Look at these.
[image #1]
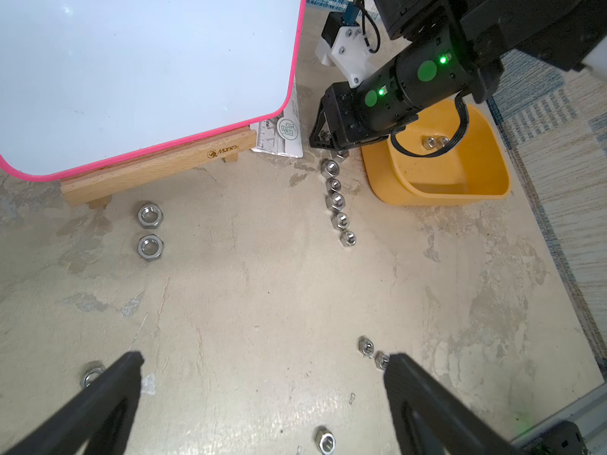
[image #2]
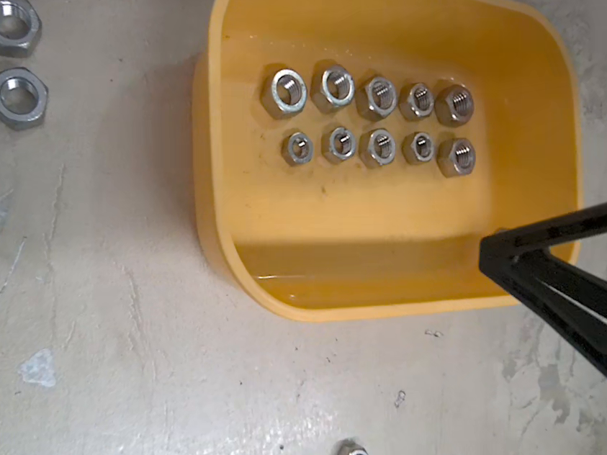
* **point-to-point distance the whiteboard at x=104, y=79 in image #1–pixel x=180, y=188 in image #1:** 13cm.
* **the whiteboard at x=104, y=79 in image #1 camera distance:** 17cm.
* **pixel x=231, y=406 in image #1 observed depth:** 25cm.
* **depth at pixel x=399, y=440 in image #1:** 10cm.
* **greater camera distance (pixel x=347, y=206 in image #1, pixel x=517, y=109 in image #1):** Pixel x=517, y=109 in image #1.
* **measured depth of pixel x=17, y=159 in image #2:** 22cm.
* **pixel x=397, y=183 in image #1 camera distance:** 36cm.
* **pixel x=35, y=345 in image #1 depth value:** 19cm.
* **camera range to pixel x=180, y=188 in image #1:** 28cm.
